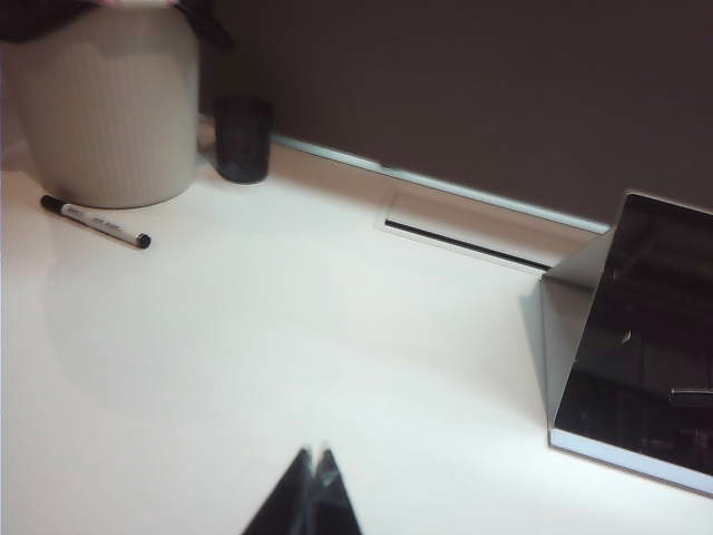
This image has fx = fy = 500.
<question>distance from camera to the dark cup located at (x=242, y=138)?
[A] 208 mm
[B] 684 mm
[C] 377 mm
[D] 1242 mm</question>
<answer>B</answer>
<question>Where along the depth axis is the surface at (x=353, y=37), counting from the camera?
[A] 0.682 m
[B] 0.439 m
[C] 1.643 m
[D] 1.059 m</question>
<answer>A</answer>
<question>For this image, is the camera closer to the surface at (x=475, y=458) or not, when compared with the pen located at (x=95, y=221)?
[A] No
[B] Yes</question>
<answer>B</answer>
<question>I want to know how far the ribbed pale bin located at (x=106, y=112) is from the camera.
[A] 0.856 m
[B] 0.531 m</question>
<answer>B</answer>
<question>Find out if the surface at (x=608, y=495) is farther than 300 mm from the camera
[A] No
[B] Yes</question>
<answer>B</answer>
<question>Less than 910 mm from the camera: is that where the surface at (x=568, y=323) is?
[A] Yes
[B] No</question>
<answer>A</answer>
